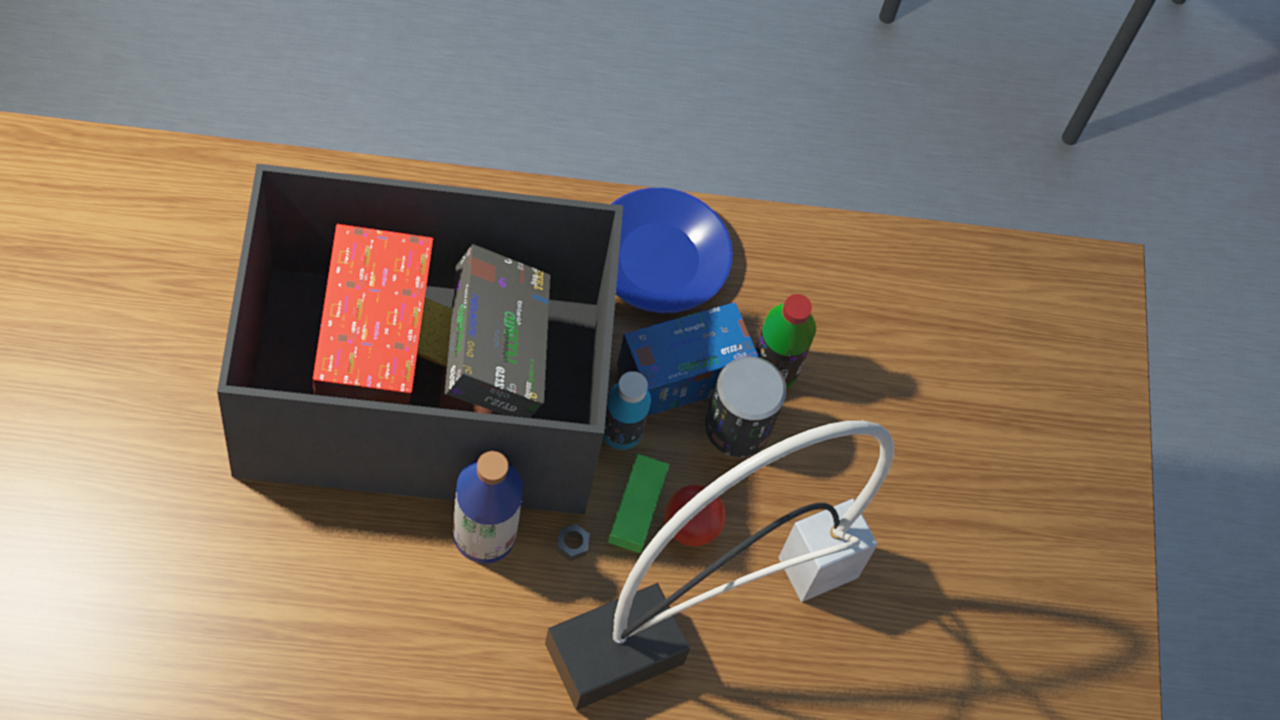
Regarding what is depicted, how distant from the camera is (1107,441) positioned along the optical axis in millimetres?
2405

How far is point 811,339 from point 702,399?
0.501 feet

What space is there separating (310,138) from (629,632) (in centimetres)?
156.6

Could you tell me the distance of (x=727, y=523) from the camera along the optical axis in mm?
2312

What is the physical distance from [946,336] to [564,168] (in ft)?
3.93

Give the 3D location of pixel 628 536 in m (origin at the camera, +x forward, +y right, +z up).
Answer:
(2.267, -0.012, -0.188)

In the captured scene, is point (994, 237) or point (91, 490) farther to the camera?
point (994, 237)

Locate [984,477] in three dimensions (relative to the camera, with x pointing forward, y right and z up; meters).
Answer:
(2.369, 0.383, -0.131)

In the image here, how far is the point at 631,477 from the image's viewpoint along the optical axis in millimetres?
2296

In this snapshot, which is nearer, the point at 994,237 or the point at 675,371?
the point at 675,371

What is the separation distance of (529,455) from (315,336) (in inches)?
13.11

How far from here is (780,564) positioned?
6.575 feet

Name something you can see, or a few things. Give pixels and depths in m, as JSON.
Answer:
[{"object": "box", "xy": [685, 355], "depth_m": 2.307}]

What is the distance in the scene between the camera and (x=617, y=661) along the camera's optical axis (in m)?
2.17

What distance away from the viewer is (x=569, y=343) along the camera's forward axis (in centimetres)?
238.2

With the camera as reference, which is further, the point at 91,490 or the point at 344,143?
the point at 344,143

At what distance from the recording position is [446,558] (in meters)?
2.26

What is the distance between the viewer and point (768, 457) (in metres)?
2.00
